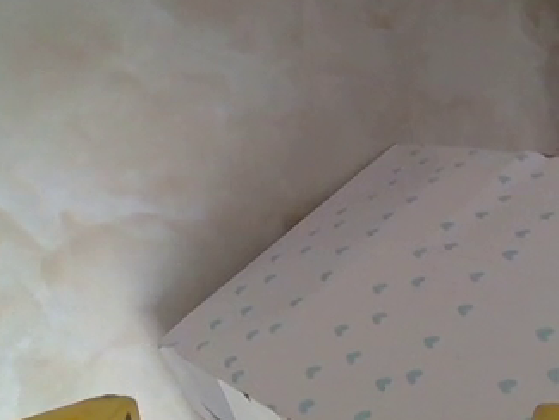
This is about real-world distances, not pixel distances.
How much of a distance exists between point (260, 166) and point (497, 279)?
8.6 cm

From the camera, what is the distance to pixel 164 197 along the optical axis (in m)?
0.197

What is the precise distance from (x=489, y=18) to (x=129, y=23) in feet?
0.486

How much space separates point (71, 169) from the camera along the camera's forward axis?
18.2 cm

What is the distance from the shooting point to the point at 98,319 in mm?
192

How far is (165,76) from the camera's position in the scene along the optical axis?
19.2 cm

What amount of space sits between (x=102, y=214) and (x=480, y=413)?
0.368ft

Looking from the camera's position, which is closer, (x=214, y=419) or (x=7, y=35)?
(x=7, y=35)

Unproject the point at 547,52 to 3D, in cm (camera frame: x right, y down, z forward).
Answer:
(11.7, -6.9, 28.5)

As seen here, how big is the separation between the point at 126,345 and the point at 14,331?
0.031m

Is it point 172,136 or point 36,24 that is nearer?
point 36,24

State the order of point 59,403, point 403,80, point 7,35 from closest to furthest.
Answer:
point 7,35, point 59,403, point 403,80

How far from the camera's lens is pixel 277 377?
0.163 m

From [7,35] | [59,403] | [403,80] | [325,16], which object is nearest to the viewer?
[7,35]

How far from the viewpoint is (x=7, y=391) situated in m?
0.181

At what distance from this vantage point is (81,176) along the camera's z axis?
0.602 ft

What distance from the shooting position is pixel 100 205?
0.616ft

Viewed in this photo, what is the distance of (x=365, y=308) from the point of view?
169 millimetres

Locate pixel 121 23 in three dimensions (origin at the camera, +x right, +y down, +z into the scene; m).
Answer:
(-0.042, -0.050, 0.183)

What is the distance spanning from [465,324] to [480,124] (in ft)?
0.451

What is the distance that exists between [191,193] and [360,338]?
7.0cm

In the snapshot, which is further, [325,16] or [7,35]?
[325,16]

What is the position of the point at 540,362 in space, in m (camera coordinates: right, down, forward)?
(0.052, 0.030, 0.132)
